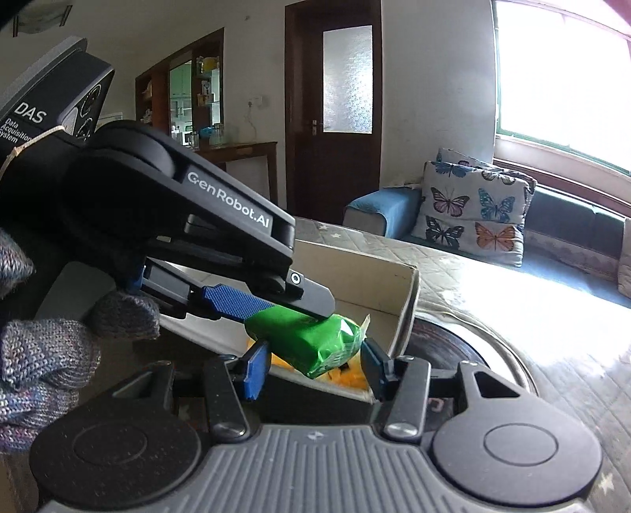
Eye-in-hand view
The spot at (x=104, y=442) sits 4.3 centimeters from the camera.
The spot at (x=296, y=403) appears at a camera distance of 20.2 centimeters.
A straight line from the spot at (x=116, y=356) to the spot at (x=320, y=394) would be 24.9 centimeters long.
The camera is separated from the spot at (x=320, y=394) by 18.4 centimeters.
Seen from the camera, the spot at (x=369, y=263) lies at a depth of 32.7 centimeters.
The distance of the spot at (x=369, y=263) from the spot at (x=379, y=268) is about 1.2 centimeters.
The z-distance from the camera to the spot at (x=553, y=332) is 31.0 centimeters.
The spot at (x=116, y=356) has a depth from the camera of 27.1 centimeters.
